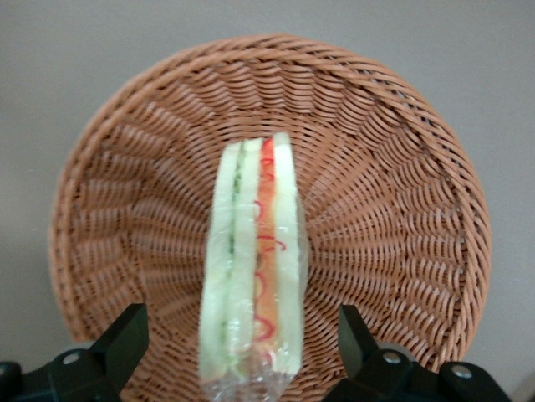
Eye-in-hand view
How far does the arm still need to advance before the fingertips are even with the basket at x=394, y=226?
A. 3.4 inches B. 5.3 inches
Answer:
A
What is the vertical displacement of the basket at x=394, y=226 from the gripper axis in the tool frame?
A. down 0.9 inches B. up 0.9 inches
Answer:
B
Wrist camera view: which way, up or down, to aim the gripper at the sandwich at x=250, y=267?
A. up B. down
Answer:
A
Is the basket at x=394, y=226 on the gripper's right or left side?
A. right B. left
Answer:
A
What's the sideways correction so the jaws line up with the sandwich at x=250, y=267 in inches?
Answer:
Right 0.1 inches
Where along the depth axis is the sandwich at x=250, y=267, counting from the camera?
A. 6.3 inches B. 11.9 inches C. 22.3 inches
Answer:
A
